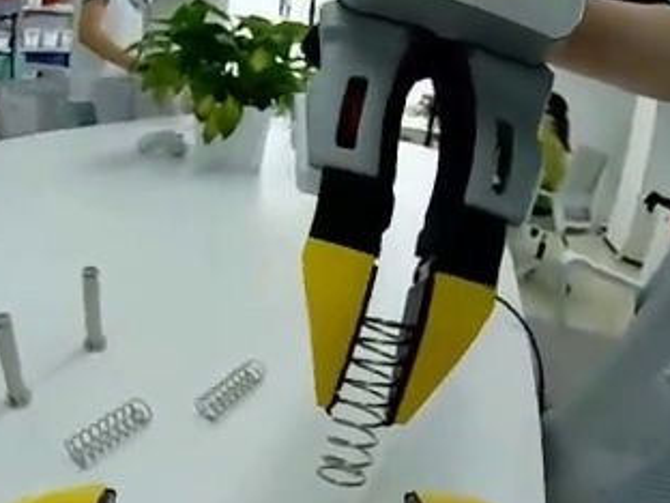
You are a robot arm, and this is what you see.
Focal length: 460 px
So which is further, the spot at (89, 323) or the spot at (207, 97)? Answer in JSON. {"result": "spot at (207, 97)"}
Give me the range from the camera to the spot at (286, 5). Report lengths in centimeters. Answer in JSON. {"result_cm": 199.0}
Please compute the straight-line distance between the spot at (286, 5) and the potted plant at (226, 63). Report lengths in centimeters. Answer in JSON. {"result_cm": 153.2}
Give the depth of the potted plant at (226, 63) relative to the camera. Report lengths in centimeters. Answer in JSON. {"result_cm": 73.4}
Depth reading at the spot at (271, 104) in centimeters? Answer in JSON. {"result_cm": 81.1}
